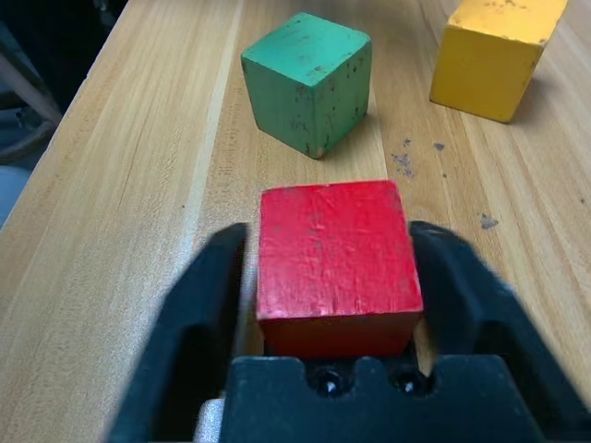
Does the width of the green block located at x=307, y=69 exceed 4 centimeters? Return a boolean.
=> True
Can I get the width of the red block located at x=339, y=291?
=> 4.1 centimeters
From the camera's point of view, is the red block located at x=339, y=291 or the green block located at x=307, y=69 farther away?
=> The green block
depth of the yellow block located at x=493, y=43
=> 14.9 centimeters
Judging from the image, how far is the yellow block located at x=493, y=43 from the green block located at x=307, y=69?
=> 7.9 centimeters
